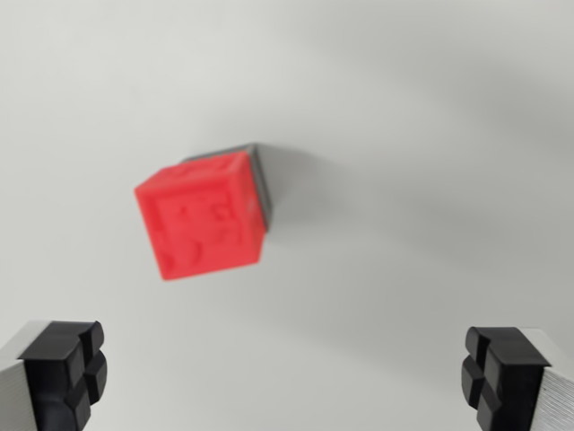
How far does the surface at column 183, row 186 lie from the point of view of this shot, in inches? Depth: 9.3 inches.
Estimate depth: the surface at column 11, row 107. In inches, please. The depth is 13.0 inches.
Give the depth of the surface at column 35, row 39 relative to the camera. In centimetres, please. Roughly 31.7 centimetres from the viewpoint.
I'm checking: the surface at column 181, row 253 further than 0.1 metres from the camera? yes
